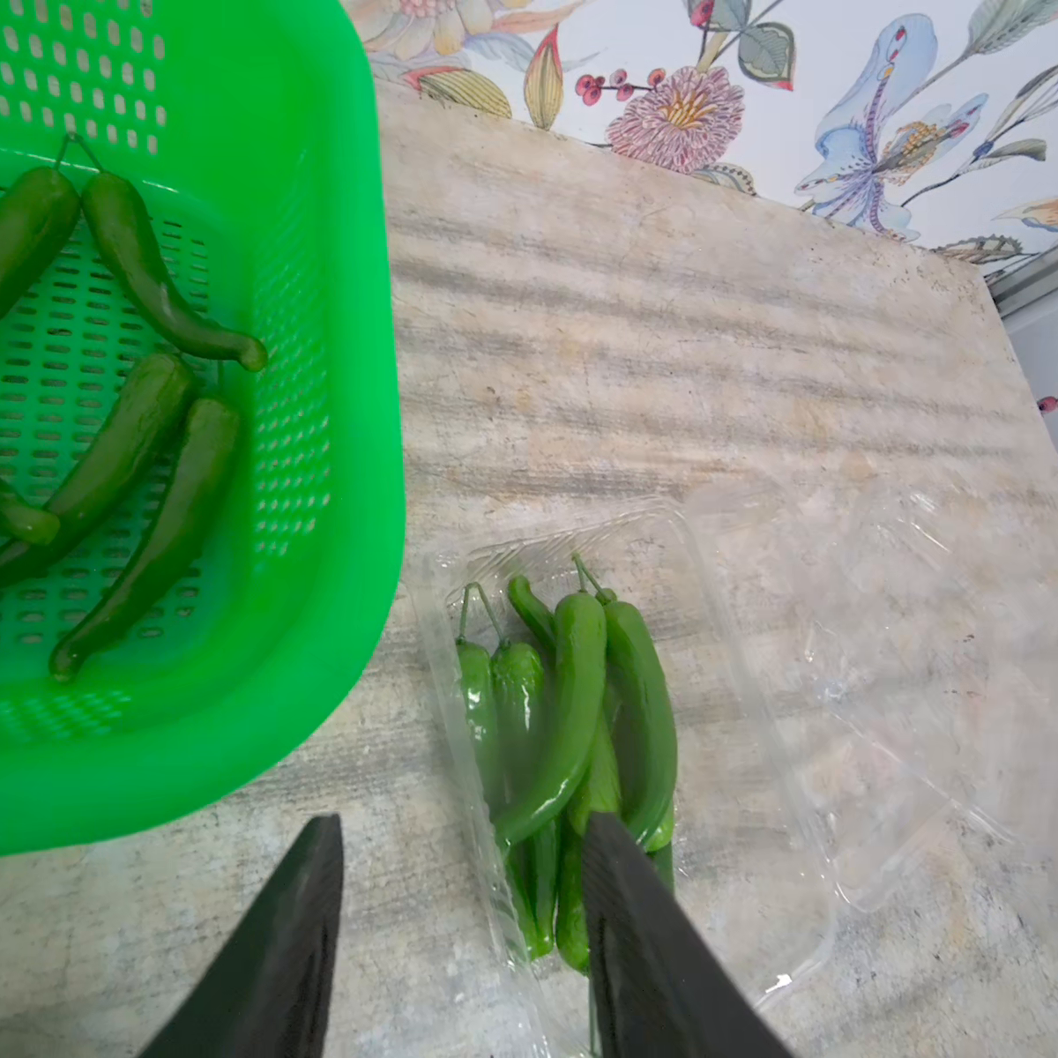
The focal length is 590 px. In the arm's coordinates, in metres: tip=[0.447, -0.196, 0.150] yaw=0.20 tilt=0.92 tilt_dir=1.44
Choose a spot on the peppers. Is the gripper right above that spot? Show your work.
Peppers: at (573, 733)
Going straight down, the gripper lands at: (317, 806)
Offset right in the picture ≈ 0.077 m
Offset up in the picture ≈ 0.022 m
Picture right, in the arm's axes = (cos(yaw), sin(yaw)) = (cos(0.20), sin(0.20)) = (0.980, 0.199)
Picture up, in the arm's axes = (-sin(yaw), cos(yaw)) = (-0.199, 0.980)
Move = offset right × picture right + offset up × picture up = 0.077 × (0.980, 0.199) + 0.022 × (-0.199, 0.980) = (0.071, 0.037) m
New position = tip + move = (0.447, -0.196) + (0.071, 0.037) = (0.518, -0.159) m
Distance to move = √(0.071² + 0.037²) = 0.080 m
Lined up (within 0.02 m)? 0.080 ≥ 0.02, so no
